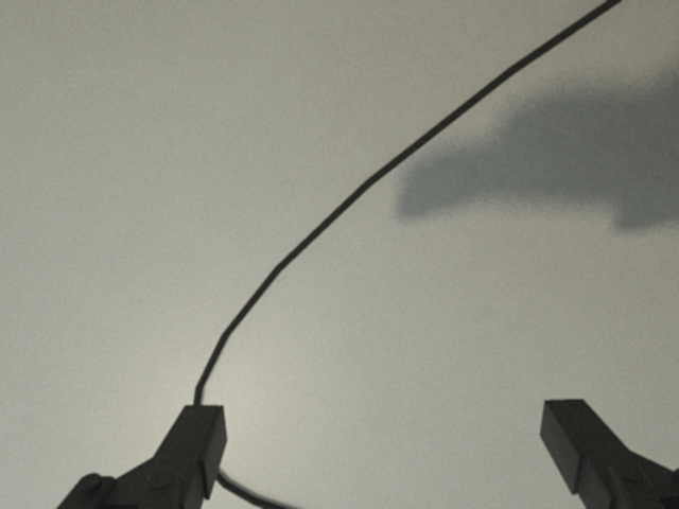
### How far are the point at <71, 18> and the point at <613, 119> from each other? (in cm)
26 centimetres

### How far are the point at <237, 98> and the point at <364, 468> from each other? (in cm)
19 centimetres

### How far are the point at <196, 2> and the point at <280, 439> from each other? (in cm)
21 centimetres

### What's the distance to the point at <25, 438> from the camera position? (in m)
0.28 metres

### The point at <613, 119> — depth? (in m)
0.22 metres

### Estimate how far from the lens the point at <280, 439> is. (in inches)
10 inches

